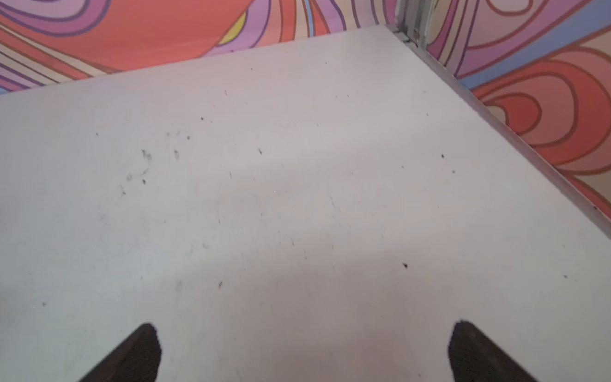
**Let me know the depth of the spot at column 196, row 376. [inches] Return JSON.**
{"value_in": 6.7}

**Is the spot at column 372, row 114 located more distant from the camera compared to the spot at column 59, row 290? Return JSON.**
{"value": true}

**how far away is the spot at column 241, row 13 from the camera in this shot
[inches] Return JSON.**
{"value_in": 15.2}

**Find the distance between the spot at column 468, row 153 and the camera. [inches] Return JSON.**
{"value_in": 10.1}

